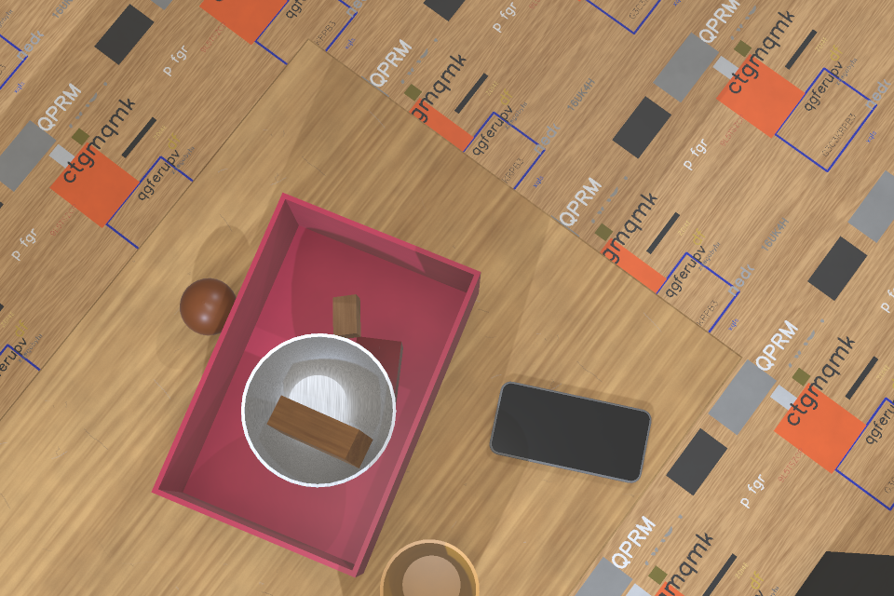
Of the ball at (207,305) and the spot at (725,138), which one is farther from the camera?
the spot at (725,138)
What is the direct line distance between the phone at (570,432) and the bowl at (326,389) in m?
0.25 m
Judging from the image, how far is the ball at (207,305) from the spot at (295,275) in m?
0.10 m
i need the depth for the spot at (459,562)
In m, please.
1.31 m
